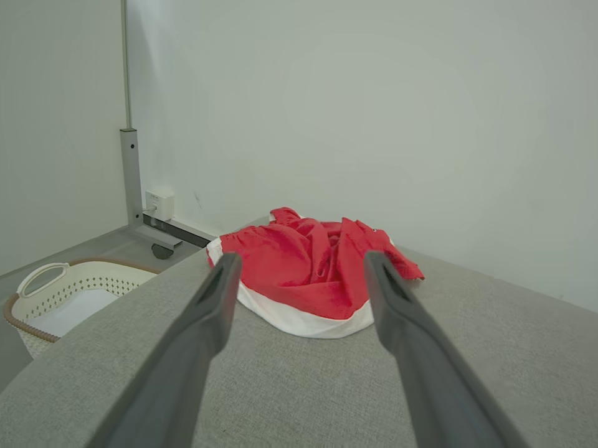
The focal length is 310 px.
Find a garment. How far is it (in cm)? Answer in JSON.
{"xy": [301, 252], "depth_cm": 33.3}
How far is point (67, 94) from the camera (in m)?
0.671
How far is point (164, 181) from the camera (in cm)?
102.1
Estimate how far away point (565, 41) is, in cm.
52.0
